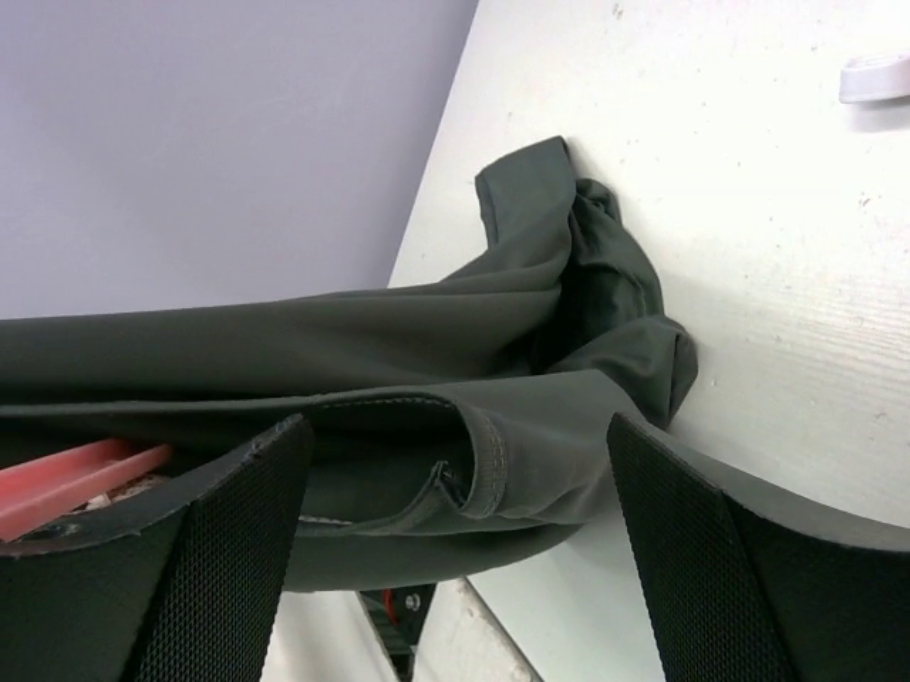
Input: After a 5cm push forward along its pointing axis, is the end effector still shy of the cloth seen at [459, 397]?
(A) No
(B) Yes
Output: (A)
